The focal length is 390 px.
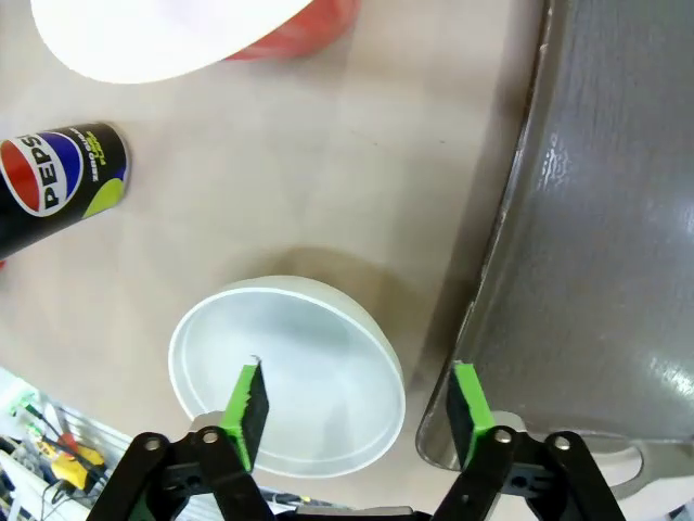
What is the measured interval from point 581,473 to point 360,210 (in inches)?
5.55

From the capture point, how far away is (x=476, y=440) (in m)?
0.098

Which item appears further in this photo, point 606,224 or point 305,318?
point 305,318

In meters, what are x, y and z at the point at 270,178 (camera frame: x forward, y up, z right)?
(0.181, 0.043, -0.039)

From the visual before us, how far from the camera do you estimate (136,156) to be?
18.5 cm

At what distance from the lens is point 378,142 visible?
16.8 centimetres

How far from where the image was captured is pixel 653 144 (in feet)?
0.473

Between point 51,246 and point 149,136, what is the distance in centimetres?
12.1

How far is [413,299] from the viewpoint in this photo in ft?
0.640

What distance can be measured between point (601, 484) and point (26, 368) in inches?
16.97

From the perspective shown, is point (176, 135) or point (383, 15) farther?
point (176, 135)

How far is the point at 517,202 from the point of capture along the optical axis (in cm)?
16.5

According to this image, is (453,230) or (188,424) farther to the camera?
(188,424)

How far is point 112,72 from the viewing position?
6.6 centimetres

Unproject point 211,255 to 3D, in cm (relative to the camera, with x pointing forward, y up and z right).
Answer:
(20.1, 0.7, -7.5)

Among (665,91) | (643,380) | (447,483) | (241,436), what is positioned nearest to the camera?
(241,436)

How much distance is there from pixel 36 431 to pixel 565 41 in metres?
0.821

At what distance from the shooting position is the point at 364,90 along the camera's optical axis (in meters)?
0.160

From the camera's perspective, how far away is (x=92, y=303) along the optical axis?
22.8cm

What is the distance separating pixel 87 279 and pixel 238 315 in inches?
4.64

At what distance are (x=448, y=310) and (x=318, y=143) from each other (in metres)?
0.104

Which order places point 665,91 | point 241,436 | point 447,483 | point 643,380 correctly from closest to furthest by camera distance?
point 241,436 → point 665,91 → point 643,380 → point 447,483

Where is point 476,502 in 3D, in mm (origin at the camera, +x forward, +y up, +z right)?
(72, -50, 27)
